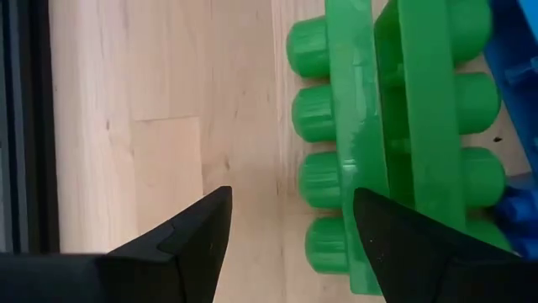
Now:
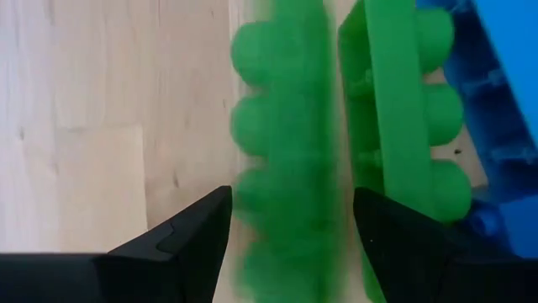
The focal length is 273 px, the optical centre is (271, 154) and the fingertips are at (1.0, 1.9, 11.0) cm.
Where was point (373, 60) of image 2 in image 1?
[404, 55]
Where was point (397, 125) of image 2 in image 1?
[424, 117]
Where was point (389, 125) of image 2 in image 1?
[417, 117]
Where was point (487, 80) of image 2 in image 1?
[529, 67]
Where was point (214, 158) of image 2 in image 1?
[260, 145]
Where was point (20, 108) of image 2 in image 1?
[106, 104]
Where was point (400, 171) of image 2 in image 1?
[427, 159]
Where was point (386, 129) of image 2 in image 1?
[414, 120]
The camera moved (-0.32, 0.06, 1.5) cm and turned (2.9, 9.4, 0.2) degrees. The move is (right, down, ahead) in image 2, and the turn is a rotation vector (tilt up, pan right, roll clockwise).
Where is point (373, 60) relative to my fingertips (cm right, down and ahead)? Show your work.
Match in image 1: (404, 55)
Lens distortion: small
Corrected for the turn = (404, 55) rotated by (-2.9, -9.4, -0.2) degrees = (350, 76)
Disparity in x = 350 - 373 = -23 px
Pixels from centre = 350 - 271 = 79 px
Depth = (focal length × move right - pixels from centre × move ahead) / disparity = (273 × (-0.32) - 79 × 1.5) / (-23) = (-87.36 - 118.5) / (-23) = -205.86 / (-23) = 9.0 cm
Right of the camera = (x - centre x) × depth / focal length = (373 - 271) × 9.0 / 273 = 3.4 cm
Down from the camera = (y - centre y) × depth / focal length = (60 - 154) × 9.0 / 273 = -3.1 cm
Offset = (right, down, depth) - fingertips = (3.4, -3.1, 9.0) - (1.0, 1.9, 11.0) = (2.4, -5.0, -2.0) cm
Between the fingers? no
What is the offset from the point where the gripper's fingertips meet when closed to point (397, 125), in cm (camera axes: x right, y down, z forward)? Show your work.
Match in image 1: (424, 117)
Lens distortion: small
Corrected for the turn = (424, 117) rotated by (-2.9, -9.4, -0.2) degrees = (369, 133)
Disparity in x = 369 - 397 = -28 px
Pixels from centre = 369 - 271 = 98 px
Depth = (focal length × move right - pixels from centre × move ahead) / disparity = (273 × (-0.32) - 98 × 1.5) / (-28) = (-87.36 - 147) / (-28) = -234.36 / (-28) = 8.4 cm
Right of the camera = (x - centre x) × depth / focal length = (397 - 271) × 8.4 / 273 = 3.9 cm
Down from the camera = (y - centre y) × depth / focal length = (125 - 154) × 8.4 / 273 = -0.9 cm
Offset = (right, down, depth) - fingertips = (3.9, -0.9, 8.4) - (1.0, 1.9, 11.0) = (2.9, -2.8, -2.6) cm
Between the fingers? no
